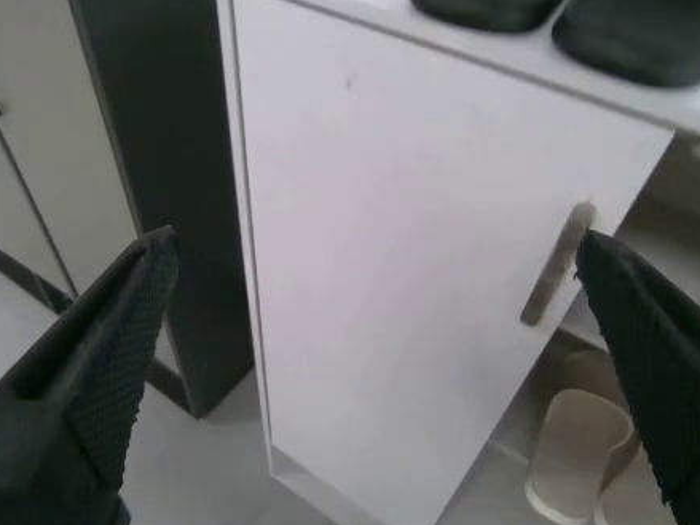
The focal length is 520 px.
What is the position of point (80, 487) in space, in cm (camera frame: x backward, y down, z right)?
(-8.3, 3.7, -4.4)

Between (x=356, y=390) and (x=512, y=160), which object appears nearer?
(x=512, y=160)

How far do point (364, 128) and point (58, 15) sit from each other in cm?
31.7

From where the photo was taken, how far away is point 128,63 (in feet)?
1.648

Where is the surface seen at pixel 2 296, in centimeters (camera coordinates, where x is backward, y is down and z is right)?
(-121.7, 8.0, -83.0)

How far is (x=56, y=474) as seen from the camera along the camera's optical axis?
0.077 metres

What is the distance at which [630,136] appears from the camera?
256mm

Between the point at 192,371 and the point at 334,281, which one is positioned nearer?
the point at 334,281

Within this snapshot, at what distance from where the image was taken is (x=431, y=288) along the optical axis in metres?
0.390

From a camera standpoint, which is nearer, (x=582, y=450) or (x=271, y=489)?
(x=582, y=450)

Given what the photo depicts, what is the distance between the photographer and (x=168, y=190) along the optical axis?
2.048 ft

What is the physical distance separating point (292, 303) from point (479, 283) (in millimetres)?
207

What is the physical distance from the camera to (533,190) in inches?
11.72

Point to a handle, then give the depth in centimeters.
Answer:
(555, 264), 31.9 centimeters

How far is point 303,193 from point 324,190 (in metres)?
0.022

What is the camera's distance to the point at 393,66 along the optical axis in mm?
297

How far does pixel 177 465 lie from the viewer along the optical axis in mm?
965

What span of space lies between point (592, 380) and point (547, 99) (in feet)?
1.703
